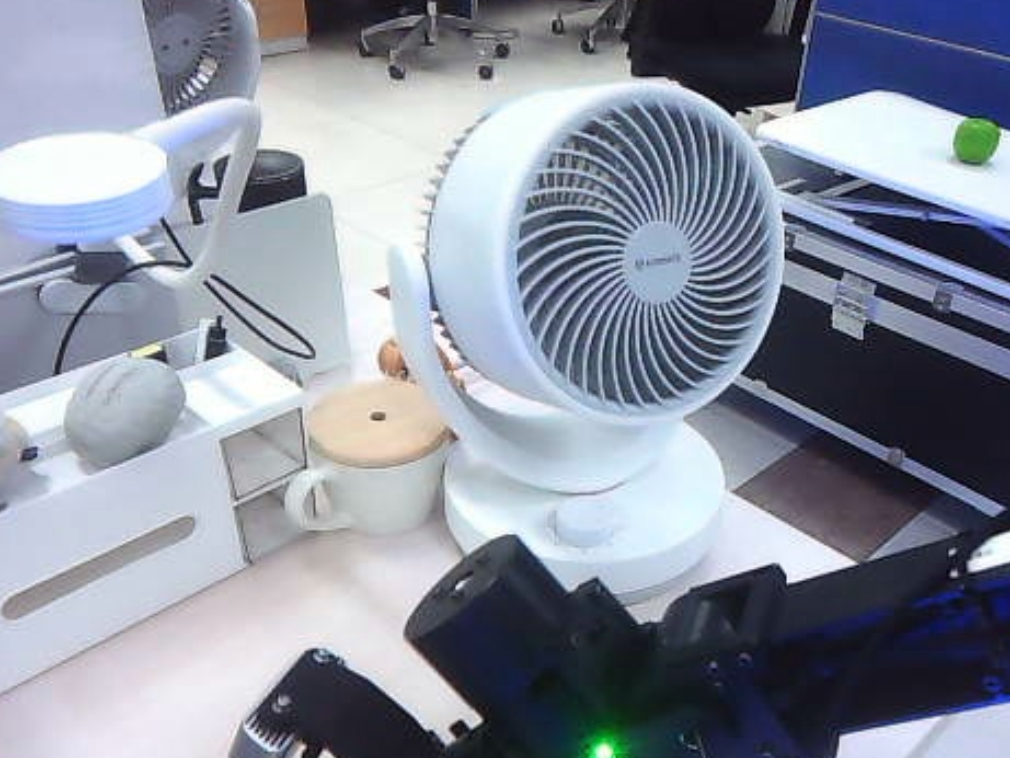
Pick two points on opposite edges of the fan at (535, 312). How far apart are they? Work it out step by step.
Actual size ≈ 22.6 cm
Opposite edges: (392, 275), (741, 367)
Size in the image = √((741 - 392)² + (367 - 275)²) = 361 px
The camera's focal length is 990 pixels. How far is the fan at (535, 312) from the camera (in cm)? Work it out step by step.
Depth = focal length · actual size / size in the image = 990 · 22.6 / 361 = 62.0 cm
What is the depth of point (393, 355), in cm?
77.4
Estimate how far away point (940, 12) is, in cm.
211.9
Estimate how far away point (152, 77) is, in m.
0.886
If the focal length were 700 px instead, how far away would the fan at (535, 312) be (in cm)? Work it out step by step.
Depth = focal length · actual size / size in the image = 700 · 22.6 / 361 = 43.8 cm
